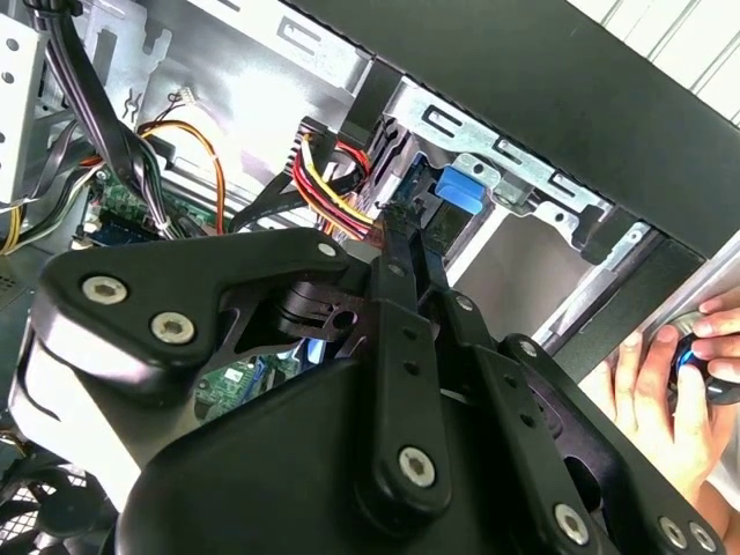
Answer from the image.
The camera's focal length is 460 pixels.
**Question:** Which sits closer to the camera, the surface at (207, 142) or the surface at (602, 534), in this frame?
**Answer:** the surface at (602, 534)

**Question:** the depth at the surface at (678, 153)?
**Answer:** 14 centimeters

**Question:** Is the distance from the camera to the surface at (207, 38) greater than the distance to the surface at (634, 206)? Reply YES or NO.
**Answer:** YES

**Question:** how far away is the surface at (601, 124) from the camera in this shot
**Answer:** 13 centimeters

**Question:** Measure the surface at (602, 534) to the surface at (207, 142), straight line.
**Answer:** 29 centimeters

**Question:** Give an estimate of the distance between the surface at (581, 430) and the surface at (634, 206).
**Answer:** 8 centimeters

